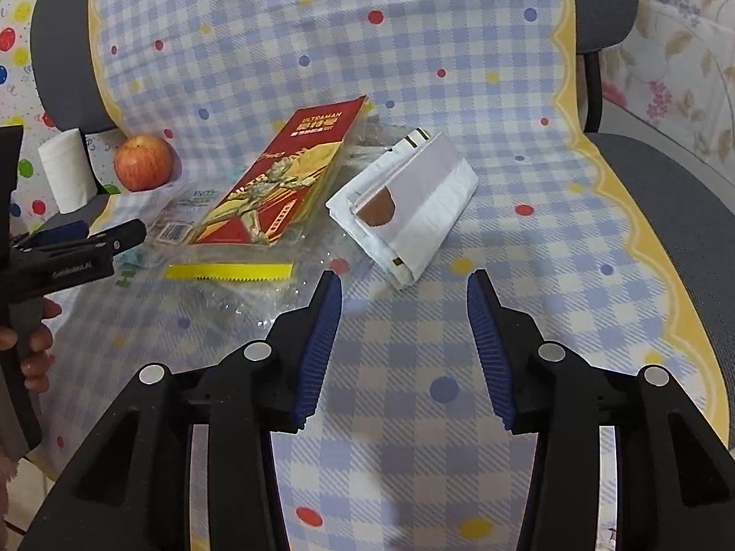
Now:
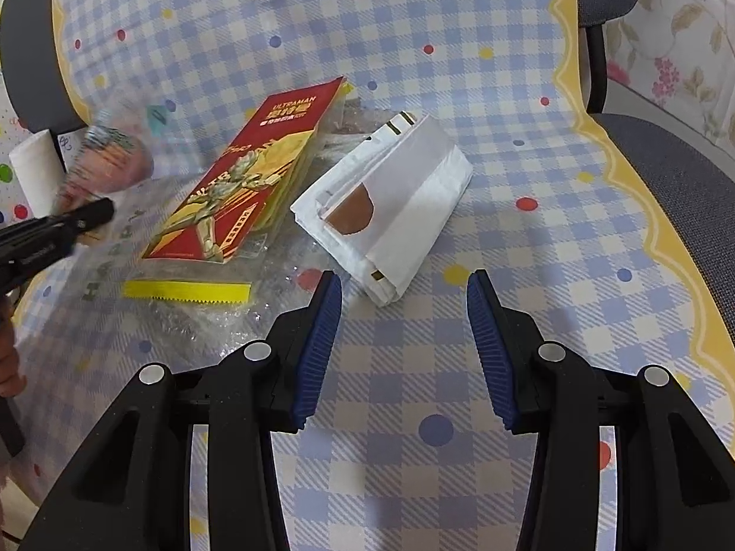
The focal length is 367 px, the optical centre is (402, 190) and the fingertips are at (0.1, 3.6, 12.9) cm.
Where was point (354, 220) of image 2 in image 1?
[379, 215]
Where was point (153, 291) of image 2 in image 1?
[198, 272]
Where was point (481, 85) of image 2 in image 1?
[487, 107]
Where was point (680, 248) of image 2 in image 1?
[658, 248]
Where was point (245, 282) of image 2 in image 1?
[287, 262]
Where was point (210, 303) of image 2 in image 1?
[253, 281]
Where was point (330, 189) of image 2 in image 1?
[359, 190]
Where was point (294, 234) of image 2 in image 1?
[327, 226]
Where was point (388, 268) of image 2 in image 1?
[407, 256]
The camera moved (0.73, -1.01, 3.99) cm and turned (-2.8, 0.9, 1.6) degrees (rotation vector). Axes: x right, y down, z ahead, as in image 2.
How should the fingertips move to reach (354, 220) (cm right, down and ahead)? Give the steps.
In image 1: (379, 215)
Lens distortion: small
Without the rotation = (379, 215) rotated by (2.8, -0.9, -1.6) degrees = (374, 198)
Shift in y = 198 - 220 = -22 px
Pixels from centre = 198 - 190 = 8 px
Depth = (focal length * move down - pixels from centre * move ahead) / shift = (367 * (-1.01) - 8 * 3.99) / (-22) = (-370.67 - 31.92) / (-22) = -402.59 / (-22) = 18.3 cm
Right of the camera = (x - centre x) * depth / focal length = (354 - 402) * 18.3 / 367 = -2.4 cm
Down from the camera = (y - centre y) * depth / focal length = (220 - 190) * 18.3 / 367 = 1.5 cm
From the fingertips = (right, down, depth) - fingertips = (-2.4, 1.5, 18.3) - (0.1, 3.6, 12.9) = (-2.5, -2.1, 5.4) cm
Would closing now pinch that exact spot? no
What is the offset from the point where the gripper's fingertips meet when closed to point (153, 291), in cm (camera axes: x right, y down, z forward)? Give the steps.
In image 1: (198, 272)
Lens distortion: too large to triangulate
Depth ~ 16.3 cm
Right of the camera ~ -13.8 cm
Down from the camera ~ 5.6 cm
From the fingertips = (right, down, depth) - fingertips = (-13.8, 5.6, 16.3) - (0.1, 3.6, 12.9) = (-13.9, 2.0, 3.4) cm
Would closing now pinch that exact spot? no
